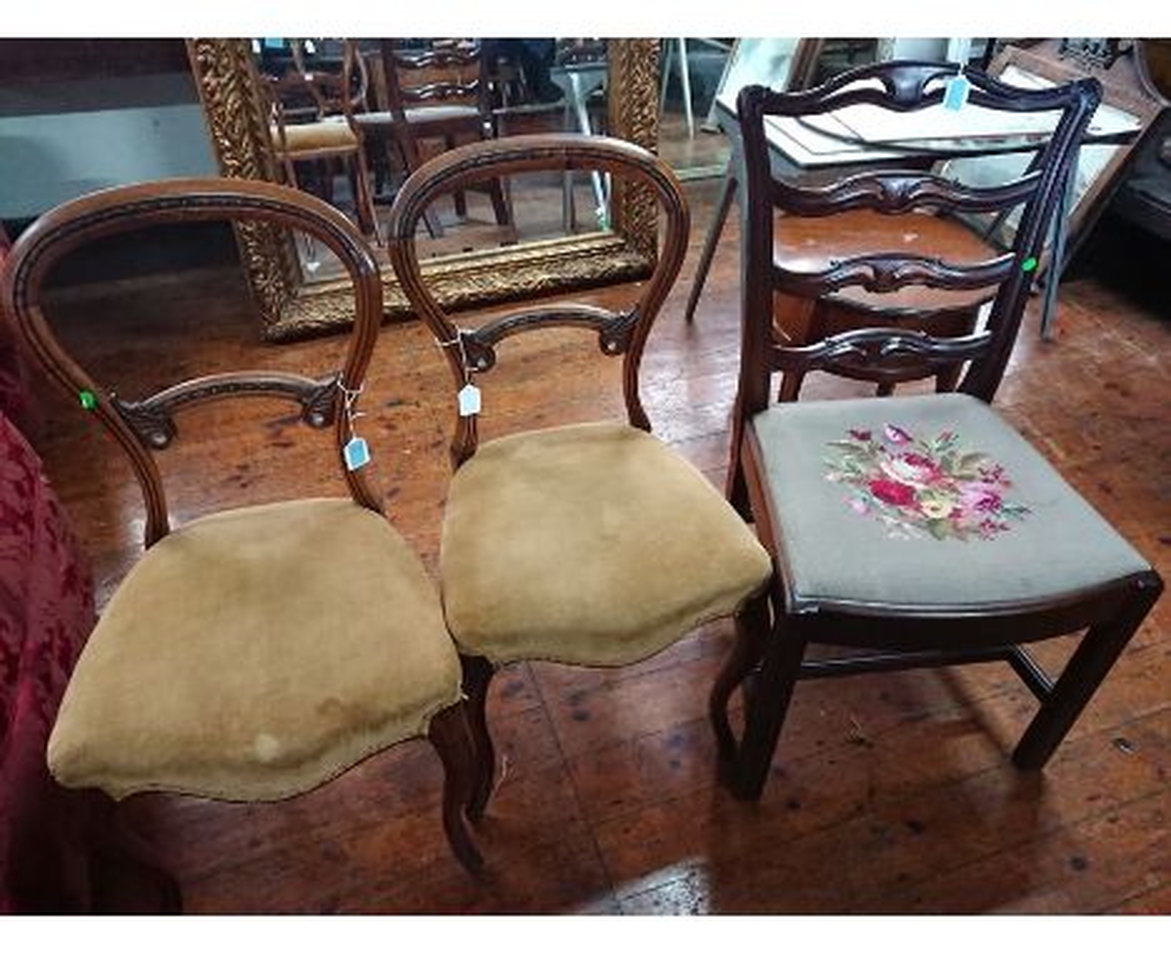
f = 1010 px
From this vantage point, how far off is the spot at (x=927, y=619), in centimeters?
114.7 centimeters.
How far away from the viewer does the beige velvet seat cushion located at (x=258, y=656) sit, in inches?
42.5 inches.
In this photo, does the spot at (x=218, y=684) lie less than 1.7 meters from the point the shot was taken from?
Yes.
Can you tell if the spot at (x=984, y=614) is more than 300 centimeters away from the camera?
No.
